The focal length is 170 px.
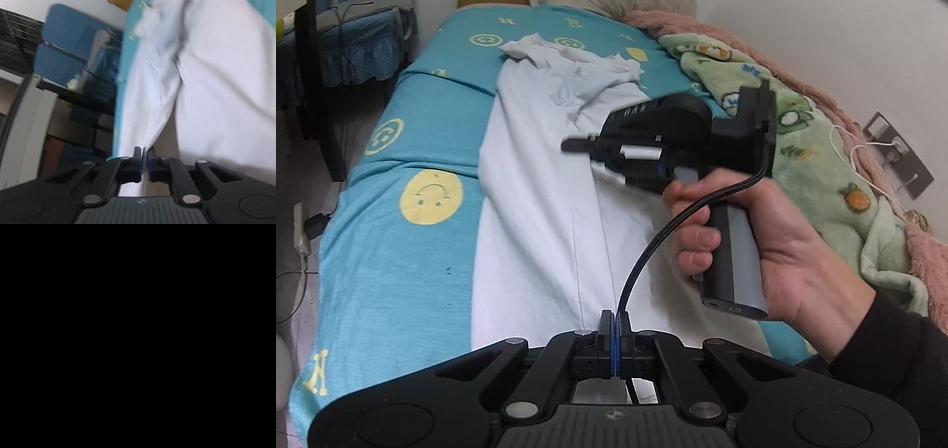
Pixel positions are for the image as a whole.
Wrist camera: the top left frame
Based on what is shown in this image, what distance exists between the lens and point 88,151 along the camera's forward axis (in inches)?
47.38

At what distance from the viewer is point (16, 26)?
43.66 inches

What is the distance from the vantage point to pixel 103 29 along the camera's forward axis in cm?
109.0

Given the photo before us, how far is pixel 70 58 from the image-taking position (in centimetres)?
131.0

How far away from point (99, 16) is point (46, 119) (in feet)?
2.81

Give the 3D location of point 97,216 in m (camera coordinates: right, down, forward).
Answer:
(-0.014, 0.036, 0.049)

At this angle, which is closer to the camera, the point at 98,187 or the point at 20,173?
the point at 98,187

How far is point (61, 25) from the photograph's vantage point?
1077 mm

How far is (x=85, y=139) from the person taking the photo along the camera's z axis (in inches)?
69.94

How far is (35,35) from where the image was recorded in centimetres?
122.7

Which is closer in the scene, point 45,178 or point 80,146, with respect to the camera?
point 45,178

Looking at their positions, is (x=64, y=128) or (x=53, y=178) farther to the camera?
(x=64, y=128)

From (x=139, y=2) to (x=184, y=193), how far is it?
0.80 meters

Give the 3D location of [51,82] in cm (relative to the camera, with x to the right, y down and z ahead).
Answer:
(-86.7, -29.7, 152.7)

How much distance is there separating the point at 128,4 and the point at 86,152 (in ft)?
3.47

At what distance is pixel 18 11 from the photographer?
93.8 cm

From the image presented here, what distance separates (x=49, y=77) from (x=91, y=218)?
1.68 meters
